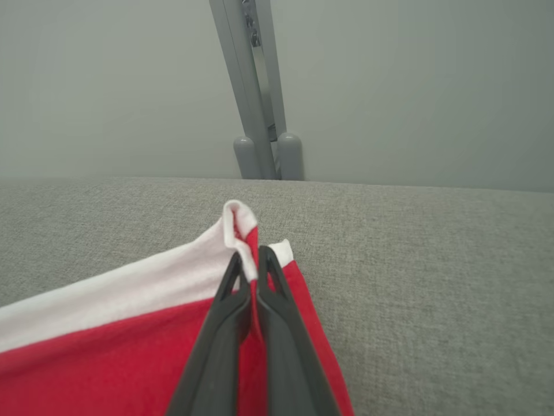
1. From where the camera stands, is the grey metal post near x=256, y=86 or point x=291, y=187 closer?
Point x=291, y=187.
